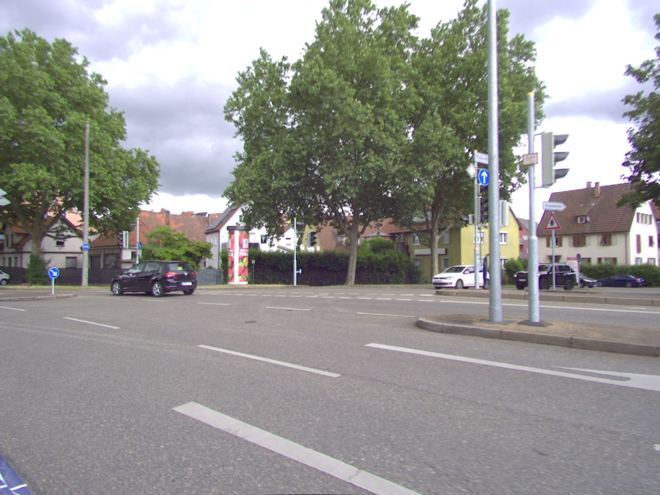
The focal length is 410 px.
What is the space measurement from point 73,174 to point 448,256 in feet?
119

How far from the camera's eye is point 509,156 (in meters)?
26.2

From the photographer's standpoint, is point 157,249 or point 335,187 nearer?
point 335,187

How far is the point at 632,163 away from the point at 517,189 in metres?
6.60

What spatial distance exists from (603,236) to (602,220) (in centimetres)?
209

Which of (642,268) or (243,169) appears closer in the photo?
(243,169)

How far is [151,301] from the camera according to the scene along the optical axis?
1409 centimetres

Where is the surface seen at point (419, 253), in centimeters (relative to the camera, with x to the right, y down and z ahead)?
(1056, 76, 4955)

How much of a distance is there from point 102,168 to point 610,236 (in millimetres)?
56825

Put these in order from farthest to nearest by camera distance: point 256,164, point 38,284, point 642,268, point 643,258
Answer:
point 643,258, point 642,268, point 38,284, point 256,164

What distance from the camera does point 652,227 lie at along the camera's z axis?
55053mm

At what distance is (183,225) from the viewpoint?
6619cm

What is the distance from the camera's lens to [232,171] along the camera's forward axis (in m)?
29.4

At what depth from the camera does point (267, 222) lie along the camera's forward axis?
1158 inches

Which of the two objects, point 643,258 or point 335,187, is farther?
point 643,258

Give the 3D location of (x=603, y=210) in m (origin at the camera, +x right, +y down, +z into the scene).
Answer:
(35.10, -4.57, 54.60)

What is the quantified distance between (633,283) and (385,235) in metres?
27.4

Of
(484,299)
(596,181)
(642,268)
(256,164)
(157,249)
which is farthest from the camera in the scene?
(596,181)

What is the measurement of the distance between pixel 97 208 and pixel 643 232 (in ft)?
204

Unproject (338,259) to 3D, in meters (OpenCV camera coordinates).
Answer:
(0.81, 1.13, 39.18)

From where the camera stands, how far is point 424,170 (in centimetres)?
2608

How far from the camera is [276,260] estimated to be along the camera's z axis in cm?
3889

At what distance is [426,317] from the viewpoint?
9262mm
